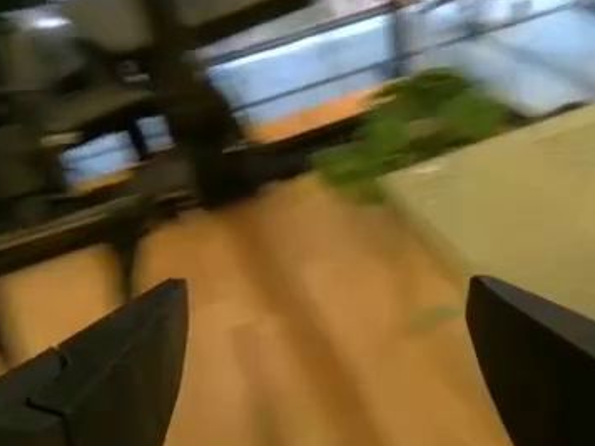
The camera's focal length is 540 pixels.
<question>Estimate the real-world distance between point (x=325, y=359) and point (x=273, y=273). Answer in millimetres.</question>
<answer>129</answer>
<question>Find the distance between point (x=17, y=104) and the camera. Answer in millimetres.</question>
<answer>299</answer>
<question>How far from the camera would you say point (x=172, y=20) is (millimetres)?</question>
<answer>551</answer>
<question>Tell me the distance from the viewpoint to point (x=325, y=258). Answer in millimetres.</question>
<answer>559</answer>
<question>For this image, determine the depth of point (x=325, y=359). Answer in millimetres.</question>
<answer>455</answer>
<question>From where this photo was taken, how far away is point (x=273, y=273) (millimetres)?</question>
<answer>557</answer>
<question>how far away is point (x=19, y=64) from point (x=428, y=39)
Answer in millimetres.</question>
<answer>3321</answer>
